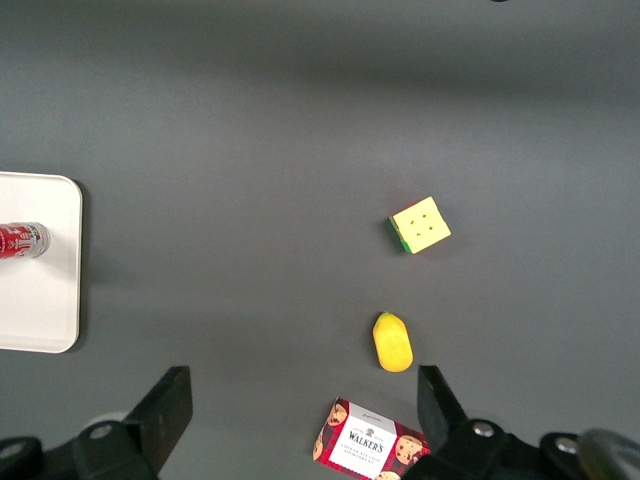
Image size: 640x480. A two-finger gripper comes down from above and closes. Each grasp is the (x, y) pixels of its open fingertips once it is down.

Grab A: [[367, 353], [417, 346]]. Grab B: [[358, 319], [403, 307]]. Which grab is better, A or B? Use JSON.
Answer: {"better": "A", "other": "slips"}

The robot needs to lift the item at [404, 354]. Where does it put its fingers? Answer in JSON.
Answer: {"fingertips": [[368, 345], [413, 335]]}

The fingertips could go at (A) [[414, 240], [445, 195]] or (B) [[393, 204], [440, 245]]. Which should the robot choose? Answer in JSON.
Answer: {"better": "B", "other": "finger_hits_object"}

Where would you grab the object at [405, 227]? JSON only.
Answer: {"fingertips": [[391, 238], [441, 211]]}

